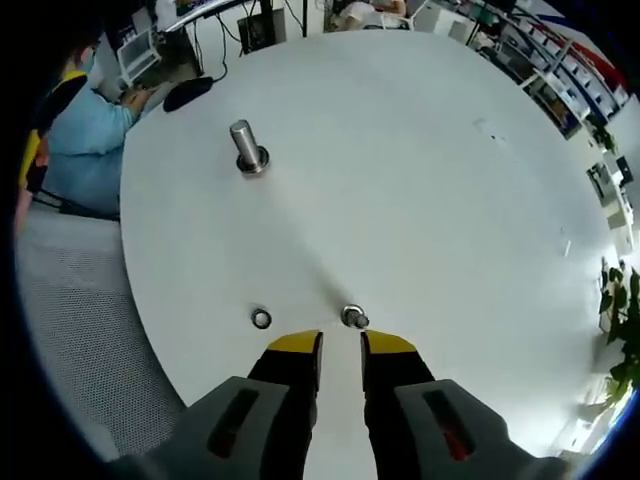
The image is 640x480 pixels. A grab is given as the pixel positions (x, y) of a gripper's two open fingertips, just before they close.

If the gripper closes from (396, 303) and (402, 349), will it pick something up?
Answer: No

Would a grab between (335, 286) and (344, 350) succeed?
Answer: No

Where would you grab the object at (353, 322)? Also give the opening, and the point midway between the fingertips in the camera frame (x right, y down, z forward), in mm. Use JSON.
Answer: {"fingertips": [[353, 298], [355, 334]], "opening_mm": 33, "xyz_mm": [18, 69, 178]}

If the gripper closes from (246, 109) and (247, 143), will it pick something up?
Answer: No

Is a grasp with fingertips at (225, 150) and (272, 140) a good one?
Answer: Yes

